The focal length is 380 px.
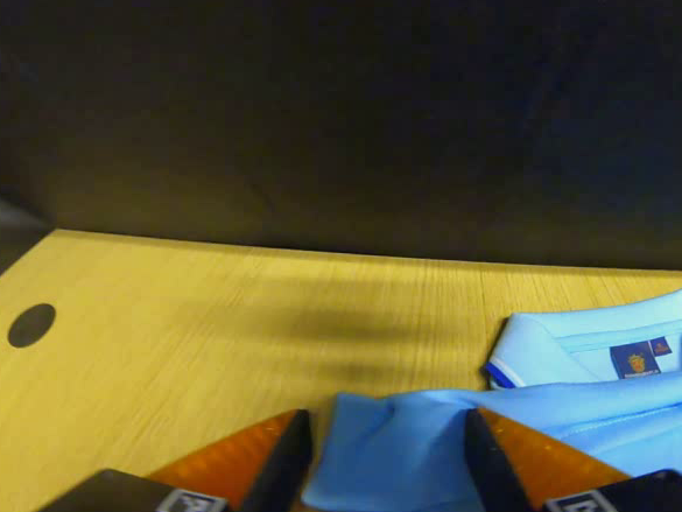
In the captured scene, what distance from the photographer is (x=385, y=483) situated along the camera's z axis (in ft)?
0.417

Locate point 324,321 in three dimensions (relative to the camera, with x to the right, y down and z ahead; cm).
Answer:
(-1.1, 4.6, 22.9)

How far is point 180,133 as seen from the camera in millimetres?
182

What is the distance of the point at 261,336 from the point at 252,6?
0.661 feet

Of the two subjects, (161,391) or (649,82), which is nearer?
(649,82)

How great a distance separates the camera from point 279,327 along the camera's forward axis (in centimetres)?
22.9

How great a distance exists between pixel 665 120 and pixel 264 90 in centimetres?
19.6

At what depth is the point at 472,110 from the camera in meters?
0.145

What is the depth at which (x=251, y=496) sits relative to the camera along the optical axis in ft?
0.242

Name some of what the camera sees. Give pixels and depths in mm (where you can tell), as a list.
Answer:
- light-blue polo shirt (673,426)
- collar (616,338): 174 mm

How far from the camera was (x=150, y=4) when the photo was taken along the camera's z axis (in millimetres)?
112

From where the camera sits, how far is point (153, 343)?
0.229 metres

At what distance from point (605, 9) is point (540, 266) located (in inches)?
7.62

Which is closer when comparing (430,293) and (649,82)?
(649,82)

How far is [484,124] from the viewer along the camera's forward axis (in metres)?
0.150

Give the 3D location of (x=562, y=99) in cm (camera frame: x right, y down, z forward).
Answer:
(9.6, -7.9, 13.0)

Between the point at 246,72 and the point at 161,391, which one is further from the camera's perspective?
the point at 161,391

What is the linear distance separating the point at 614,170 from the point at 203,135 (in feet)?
0.732
